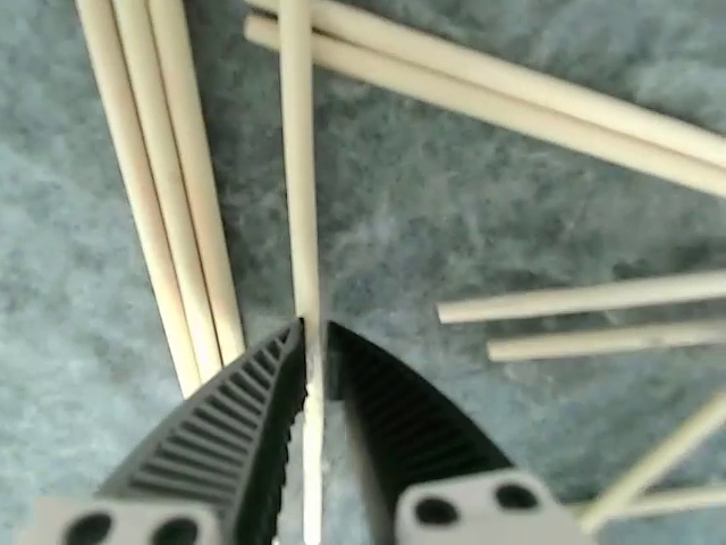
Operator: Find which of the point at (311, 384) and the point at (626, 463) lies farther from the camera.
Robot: The point at (626, 463)
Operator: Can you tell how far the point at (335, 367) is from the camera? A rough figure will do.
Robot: About 0.11 m
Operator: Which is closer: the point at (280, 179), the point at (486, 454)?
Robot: The point at (486, 454)
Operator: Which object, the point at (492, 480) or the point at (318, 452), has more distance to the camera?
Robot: The point at (318, 452)
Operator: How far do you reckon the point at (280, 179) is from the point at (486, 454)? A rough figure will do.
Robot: About 0.07 m
